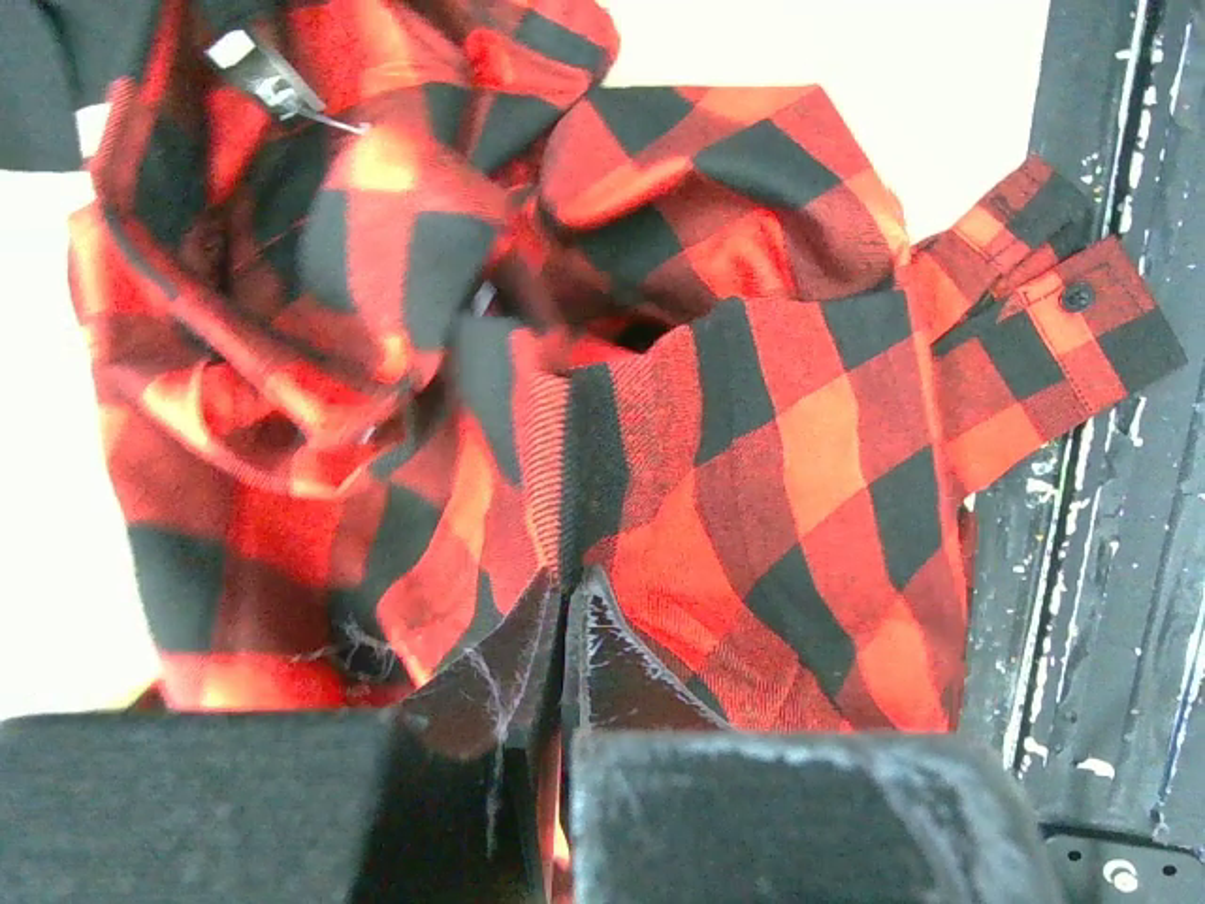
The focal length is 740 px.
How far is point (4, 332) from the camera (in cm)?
38.8
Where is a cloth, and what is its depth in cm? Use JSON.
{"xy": [739, 400], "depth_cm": 20.8}
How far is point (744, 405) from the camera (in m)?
0.209
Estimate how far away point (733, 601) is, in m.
0.192
